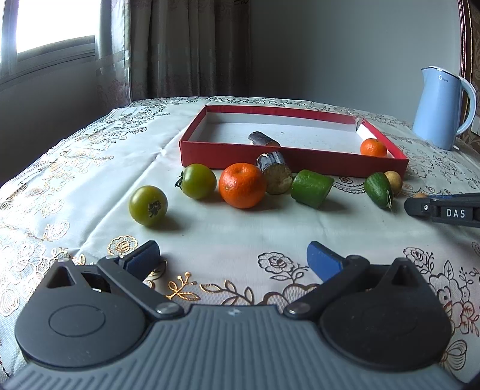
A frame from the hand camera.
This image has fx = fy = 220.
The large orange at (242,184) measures 42 mm across.
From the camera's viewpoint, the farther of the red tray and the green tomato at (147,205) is the red tray.
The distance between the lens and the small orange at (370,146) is 282 mm.
